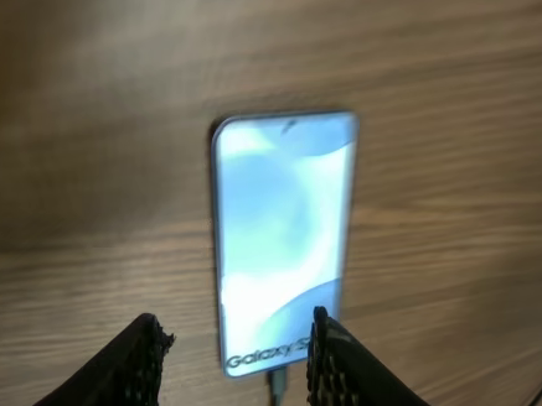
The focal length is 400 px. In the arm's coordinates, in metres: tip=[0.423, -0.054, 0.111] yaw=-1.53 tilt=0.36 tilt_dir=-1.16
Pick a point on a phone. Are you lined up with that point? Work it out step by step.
Phone: pixel (280, 154)
Spot straight below the gripper: (162, 192)
Gap right in the picture: about 0.057 m
Gap up in the picture: about 0.018 m
Picture right, in the arm's axes = (cos(yaw), sin(yaw)) = (cos(-1.53), sin(-1.53)) = (0.041, -0.999)
Picture up, in the arm's axes = (-sin(yaw), cos(yaw)) = (0.999, 0.041)
Move = gap right * picture right + gap up * picture up = 0.057 * (0.041, -0.999) + 0.018 * (0.999, 0.041) = (0.020, -0.056) m
Goal = tip + move = (0.423, -0.054) + (0.020, -0.056) = (0.443, -0.110) m
Length of the move = sqrt(0.020^2 + (-0.056)^2) = 0.059 m
Lined up (within 0.02 m)? 0.059 >= 0.02, so no
